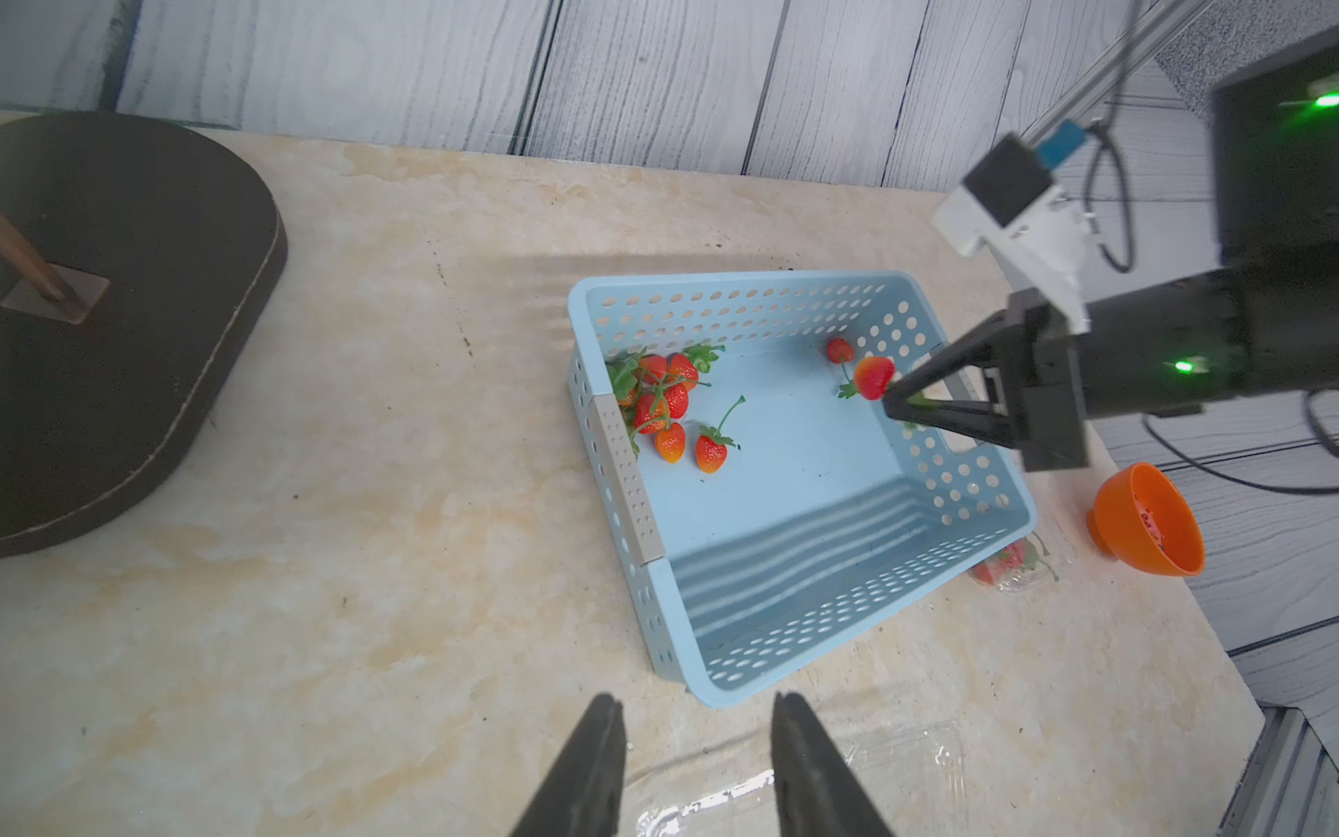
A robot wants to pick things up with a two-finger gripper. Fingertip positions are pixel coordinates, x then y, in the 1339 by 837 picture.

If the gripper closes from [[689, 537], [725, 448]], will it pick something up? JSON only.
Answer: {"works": false, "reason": "slips"}

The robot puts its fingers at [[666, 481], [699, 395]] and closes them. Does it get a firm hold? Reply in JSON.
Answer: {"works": false, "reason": "slips"}

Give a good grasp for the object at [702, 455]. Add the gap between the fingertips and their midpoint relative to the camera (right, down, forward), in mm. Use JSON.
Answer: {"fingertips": [[688, 493], [722, 412]], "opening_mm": 69, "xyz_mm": [18, 10, 325]}

